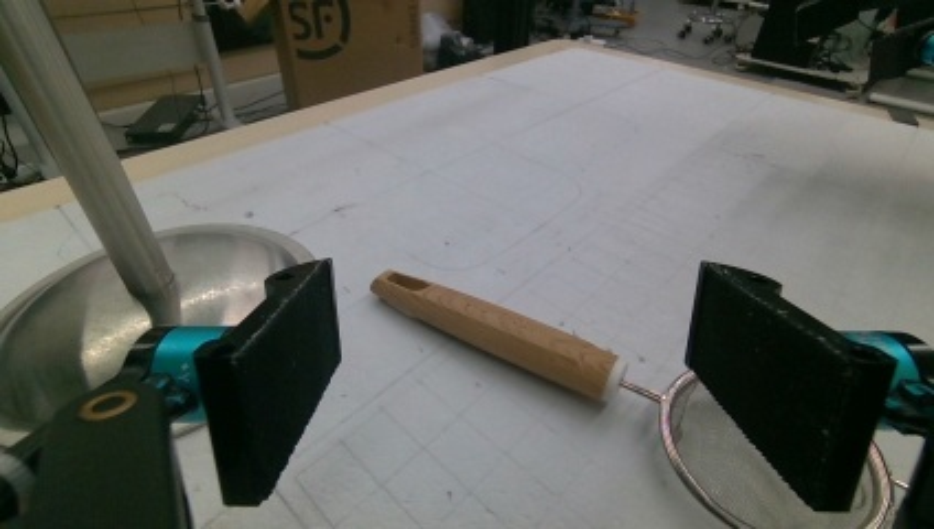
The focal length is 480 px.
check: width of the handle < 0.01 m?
No
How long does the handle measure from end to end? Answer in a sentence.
At full length, the handle measures close to 0.121 m.
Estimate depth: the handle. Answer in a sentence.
Measured from the camera, the handle is 0.201 m away.
